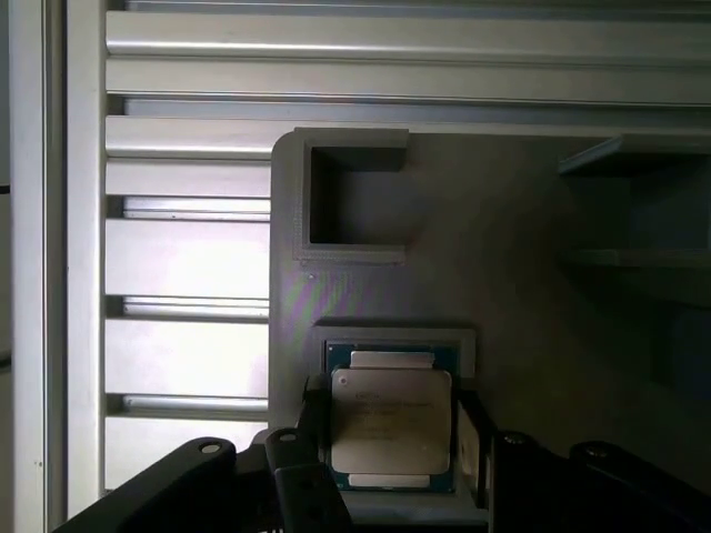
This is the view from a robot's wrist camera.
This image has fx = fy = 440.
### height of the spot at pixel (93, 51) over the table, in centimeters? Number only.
0.0

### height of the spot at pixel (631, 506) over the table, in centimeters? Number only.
8.3

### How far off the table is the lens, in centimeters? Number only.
17.2

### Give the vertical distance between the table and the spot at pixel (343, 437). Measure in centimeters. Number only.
2.1

